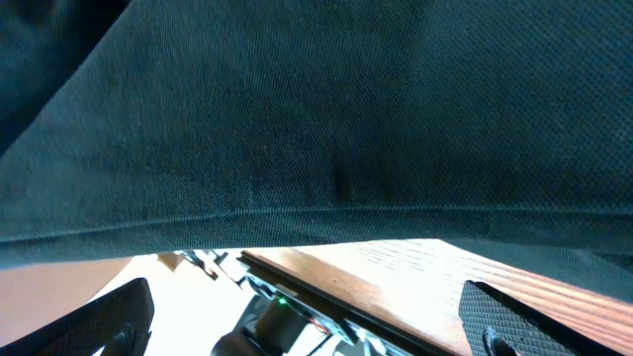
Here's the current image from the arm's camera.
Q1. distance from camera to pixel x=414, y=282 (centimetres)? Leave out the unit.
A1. 24

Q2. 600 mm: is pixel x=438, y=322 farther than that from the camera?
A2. No.

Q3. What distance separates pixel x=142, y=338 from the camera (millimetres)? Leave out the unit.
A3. 88

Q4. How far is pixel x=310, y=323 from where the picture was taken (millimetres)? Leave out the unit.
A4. 445

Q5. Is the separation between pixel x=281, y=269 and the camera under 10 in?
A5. No.

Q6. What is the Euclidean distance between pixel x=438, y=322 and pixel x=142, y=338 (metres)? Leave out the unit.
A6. 0.25

